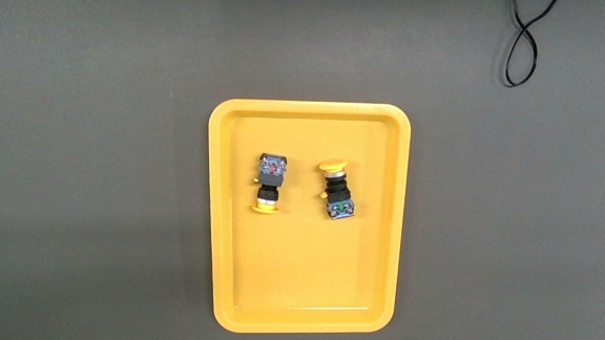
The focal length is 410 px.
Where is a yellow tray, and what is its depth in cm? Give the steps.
Pixel: (308, 275)
Endpoints: (309, 102), (309, 332)
Apparent size = 332 - 102 = 230 px
Physical size ~ 33.2 cm
Distance from the camera = focal length * physical size / apparent size = 410 * 33.2 / 230 = 59.2 cm
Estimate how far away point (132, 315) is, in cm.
61.3
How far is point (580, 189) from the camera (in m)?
0.601
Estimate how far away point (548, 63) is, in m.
0.554
